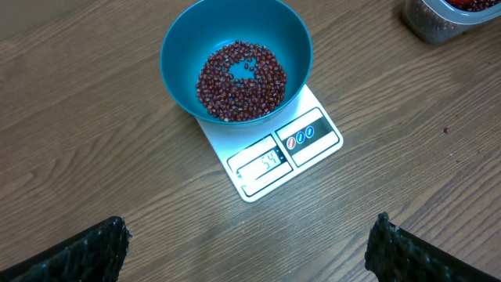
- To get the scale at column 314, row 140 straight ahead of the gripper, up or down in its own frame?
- down
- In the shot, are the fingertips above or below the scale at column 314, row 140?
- below
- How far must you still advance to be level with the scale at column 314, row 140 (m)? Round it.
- 0.23m
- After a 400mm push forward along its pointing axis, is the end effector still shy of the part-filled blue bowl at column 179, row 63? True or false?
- false
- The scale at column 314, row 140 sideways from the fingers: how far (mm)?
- 82mm to the right
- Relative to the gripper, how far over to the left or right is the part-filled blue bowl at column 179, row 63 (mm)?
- 87mm to the left
